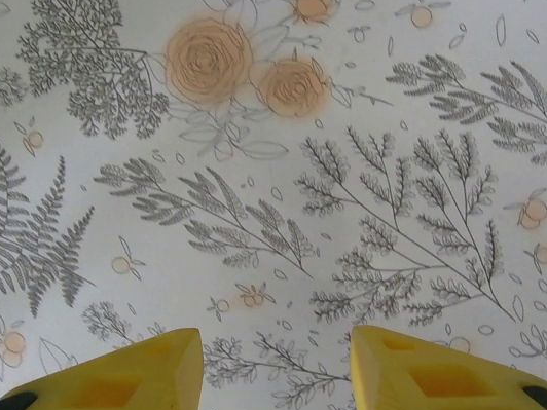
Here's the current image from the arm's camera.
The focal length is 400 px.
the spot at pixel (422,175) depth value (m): 0.179
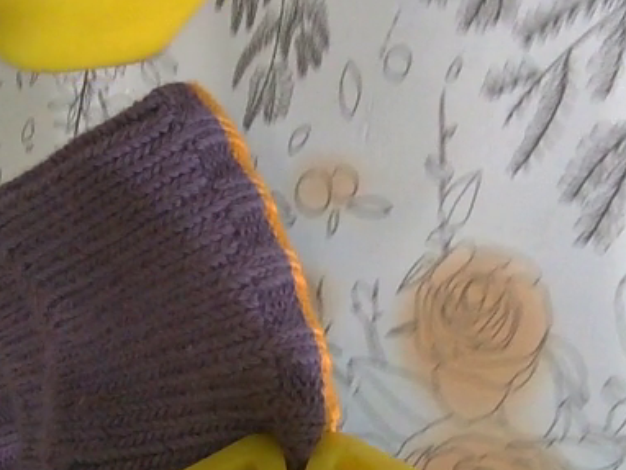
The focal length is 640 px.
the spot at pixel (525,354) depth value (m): 0.127
